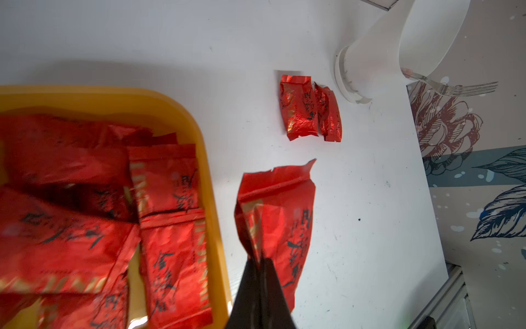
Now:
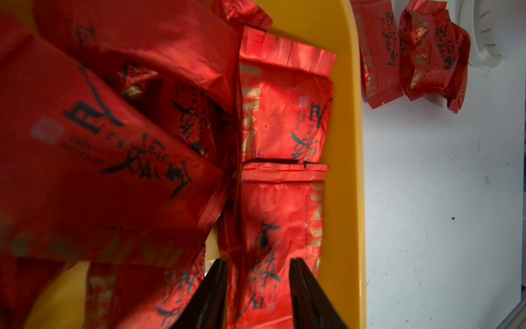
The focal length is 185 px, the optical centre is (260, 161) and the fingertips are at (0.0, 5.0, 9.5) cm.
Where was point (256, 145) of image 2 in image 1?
[150, 205]
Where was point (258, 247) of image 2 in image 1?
[156, 269]
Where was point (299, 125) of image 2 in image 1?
[176, 189]
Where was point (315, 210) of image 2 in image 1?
[199, 238]
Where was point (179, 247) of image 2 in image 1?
[102, 278]
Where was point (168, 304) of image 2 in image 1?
[98, 318]
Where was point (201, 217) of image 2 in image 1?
[119, 256]
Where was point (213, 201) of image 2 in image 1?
[127, 244]
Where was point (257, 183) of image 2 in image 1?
[153, 228]
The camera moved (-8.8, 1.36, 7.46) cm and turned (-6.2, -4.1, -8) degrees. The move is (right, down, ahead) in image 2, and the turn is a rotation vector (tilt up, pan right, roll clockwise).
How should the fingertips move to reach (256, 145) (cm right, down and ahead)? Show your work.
Match in image 1: (150, 205)
Lens distortion: small
With the camera's turn undone = (150, 205) rotated by (6.2, 4.1, 8) degrees = (165, 169)
Shift in x = 165 − 256 = -91 px
Pixels from centre = 165 − 260 = -95 px
Depth = (focal length × move right − pixels from centre × move ahead) ÷ shift = (185 × (-8.8) − (-95) × 7.46) ÷ (-91) = (-1628 − (-708.7)) ÷ (-91) = -919.3 ÷ (-91) = 10.1 cm
Right of the camera = (x − centre x) × depth ÷ focal length = (256 − 260) × 10.1 ÷ 185 = -0.2 cm
Down from the camera = (y − centre y) × depth ÷ focal length = (145 − 161) × 10.1 ÷ 185 = -0.9 cm
Offset = (right, down, depth) − fingertips = (-0.2, -0.9, 10.1) − (0.0, 5.0, 9.5) = (-0.2, -5.9, 0.6) cm
Would closing now pinch that exact spot? no
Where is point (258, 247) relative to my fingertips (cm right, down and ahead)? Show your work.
Match in image 1: (156, 269)
Lens distortion: small
With the camera's turn undone = (156, 269) rotated by (6.2, 4.1, 8) degrees = (166, 227)
Shift in x = 166 − 258 = -92 px
Pixels from centre = 166 − 260 = -94 px
Depth = (focal length × move right − pixels from centre × move ahead) ÷ shift = (185 × (-8.8) − (-94) × 7.46) ÷ (-92) = (-1628 − (-701.24)) ÷ (-92) = -926.76 ÷ (-92) = 10.1 cm
Right of the camera ≈ -0.1 cm
Down from the camera ≈ 4.5 cm
Offset = (right, down, depth) − fingertips = (-0.1, 4.5, 10.1) − (0.0, 5.0, 9.5) = (-0.1, -0.5, 0.6) cm
Would closing now pinch that exact spot? maybe
